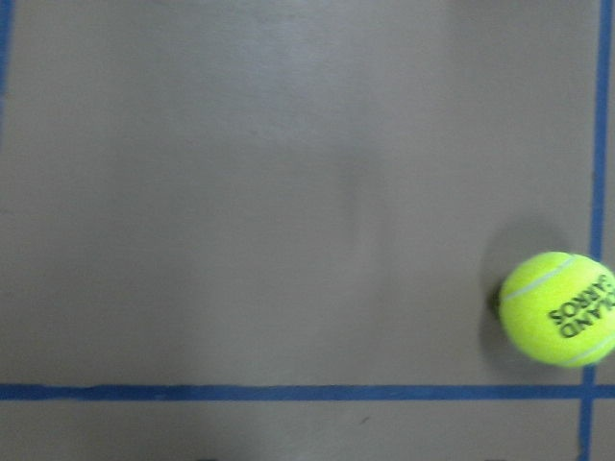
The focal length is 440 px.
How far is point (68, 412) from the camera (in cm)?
26.3
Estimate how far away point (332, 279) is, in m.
0.28
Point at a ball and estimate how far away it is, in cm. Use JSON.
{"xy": [555, 309], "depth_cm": 24.1}
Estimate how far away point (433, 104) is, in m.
0.29
